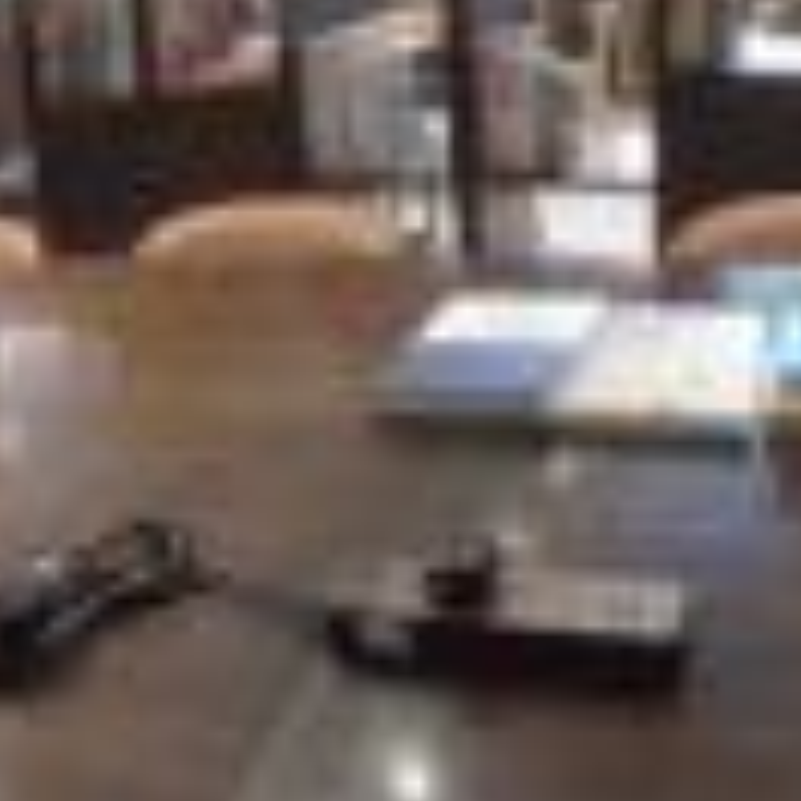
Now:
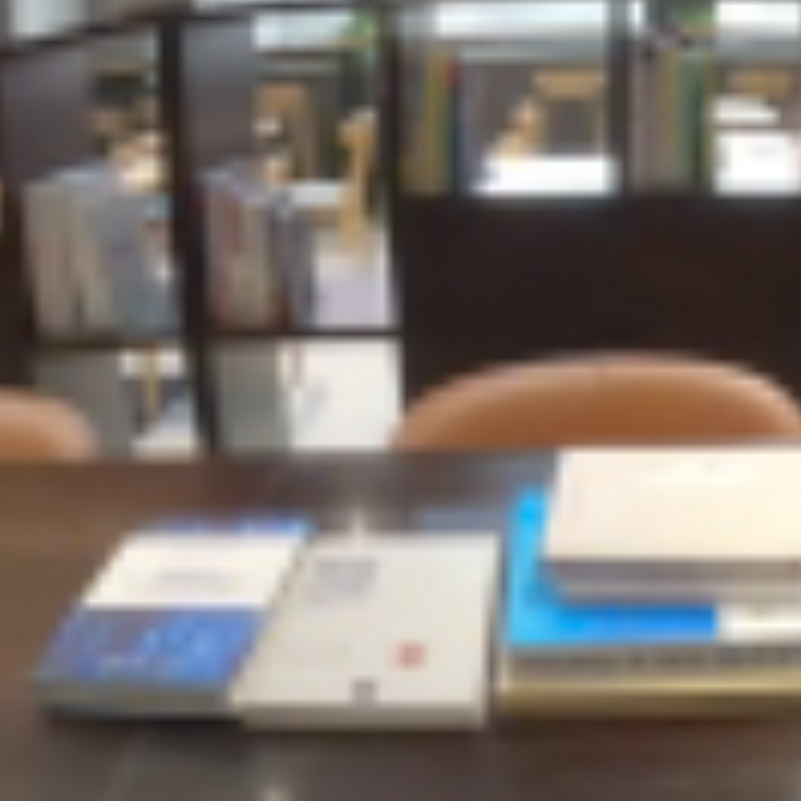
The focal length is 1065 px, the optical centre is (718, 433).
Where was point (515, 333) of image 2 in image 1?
[761, 192]
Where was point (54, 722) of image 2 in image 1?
[387, 424]
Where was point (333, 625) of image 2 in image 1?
[636, 358]
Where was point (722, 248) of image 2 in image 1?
out of view
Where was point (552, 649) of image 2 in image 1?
out of view
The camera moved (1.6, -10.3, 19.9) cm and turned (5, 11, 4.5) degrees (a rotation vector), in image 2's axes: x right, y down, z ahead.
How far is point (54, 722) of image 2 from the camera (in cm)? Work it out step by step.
Match in image 1: (387, 424)
Lens distortion: too large to triangulate
Depth by eye: about 59.6 cm
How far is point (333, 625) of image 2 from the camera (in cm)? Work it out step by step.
Match in image 1: (636, 358)
Lens distortion: too large to triangulate
Depth by eye: about 70.2 cm
